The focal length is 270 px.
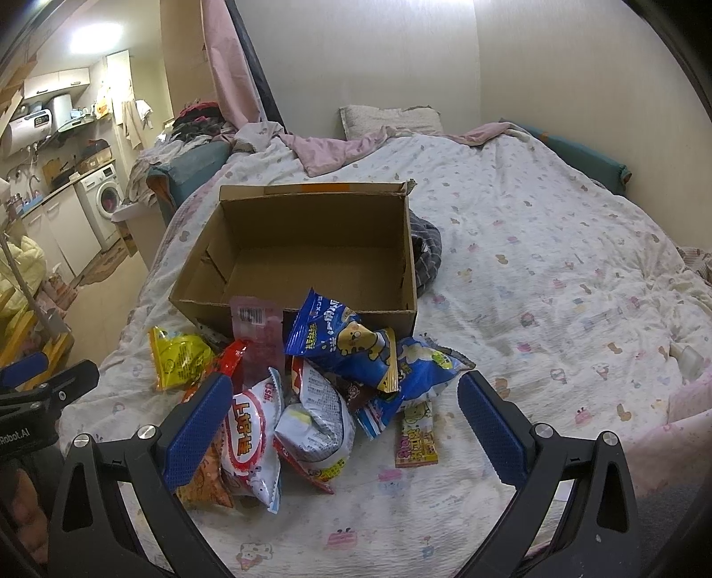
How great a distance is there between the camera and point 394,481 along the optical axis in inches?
7.52

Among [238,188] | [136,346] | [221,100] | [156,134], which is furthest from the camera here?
[156,134]

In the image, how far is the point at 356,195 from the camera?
0.35m

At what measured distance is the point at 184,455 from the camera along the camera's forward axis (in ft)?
0.21

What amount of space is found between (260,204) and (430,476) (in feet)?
1.30

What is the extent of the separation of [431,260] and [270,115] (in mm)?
1170

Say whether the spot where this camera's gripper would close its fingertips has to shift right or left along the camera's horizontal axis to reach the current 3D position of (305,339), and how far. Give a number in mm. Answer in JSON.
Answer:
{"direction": "left", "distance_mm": 33}

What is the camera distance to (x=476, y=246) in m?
0.44

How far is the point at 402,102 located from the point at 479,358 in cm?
174.9

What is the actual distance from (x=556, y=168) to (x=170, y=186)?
1270mm

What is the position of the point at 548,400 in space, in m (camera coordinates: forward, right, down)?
(0.218, 0.218, 0.112)

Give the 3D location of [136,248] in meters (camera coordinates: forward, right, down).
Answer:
(0.940, -0.917, -0.212)

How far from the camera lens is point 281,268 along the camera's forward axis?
424 millimetres

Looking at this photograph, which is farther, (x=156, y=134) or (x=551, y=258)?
(x=156, y=134)

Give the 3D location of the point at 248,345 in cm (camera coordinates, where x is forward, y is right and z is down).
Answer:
(27.3, -10.1, 5.1)

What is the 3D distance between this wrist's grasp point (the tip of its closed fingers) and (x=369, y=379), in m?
0.10

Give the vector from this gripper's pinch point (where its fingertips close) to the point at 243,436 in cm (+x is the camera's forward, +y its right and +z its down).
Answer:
(3.6, -7.2, 6.2)

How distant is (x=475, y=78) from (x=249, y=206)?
192.3 centimetres

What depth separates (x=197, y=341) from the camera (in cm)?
27.6

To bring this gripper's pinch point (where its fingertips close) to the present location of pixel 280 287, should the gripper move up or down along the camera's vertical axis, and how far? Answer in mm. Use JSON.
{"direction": "up", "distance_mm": 50}

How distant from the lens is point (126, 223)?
31.64 inches

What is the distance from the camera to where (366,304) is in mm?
371

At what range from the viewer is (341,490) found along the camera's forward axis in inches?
7.53

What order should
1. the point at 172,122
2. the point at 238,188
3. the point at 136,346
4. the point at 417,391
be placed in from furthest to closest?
1. the point at 172,122
2. the point at 238,188
3. the point at 136,346
4. the point at 417,391

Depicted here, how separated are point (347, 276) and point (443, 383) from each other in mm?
226

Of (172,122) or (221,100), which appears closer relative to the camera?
(221,100)

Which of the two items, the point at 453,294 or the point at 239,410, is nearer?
the point at 239,410
